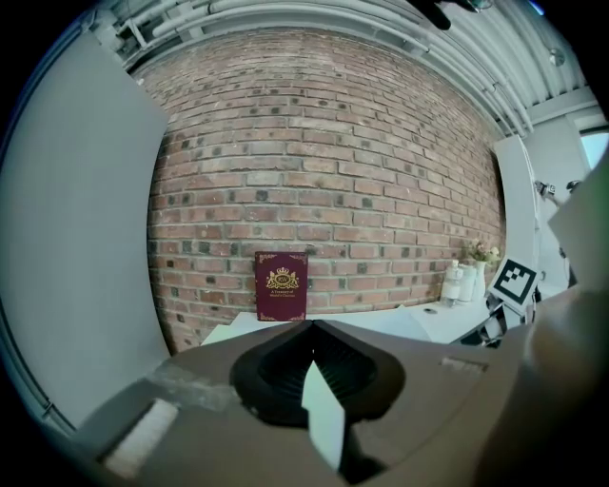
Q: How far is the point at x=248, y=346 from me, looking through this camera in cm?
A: 6.0 cm.
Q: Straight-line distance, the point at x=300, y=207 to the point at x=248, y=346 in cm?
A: 42.9 cm.
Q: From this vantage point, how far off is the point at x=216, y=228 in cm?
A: 43.2 cm.
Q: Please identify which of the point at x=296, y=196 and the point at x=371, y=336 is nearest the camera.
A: The point at x=371, y=336.
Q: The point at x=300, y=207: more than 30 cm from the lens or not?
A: Yes.
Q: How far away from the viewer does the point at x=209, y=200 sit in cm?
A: 42.3 cm.
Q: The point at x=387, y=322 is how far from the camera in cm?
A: 41.2 cm.
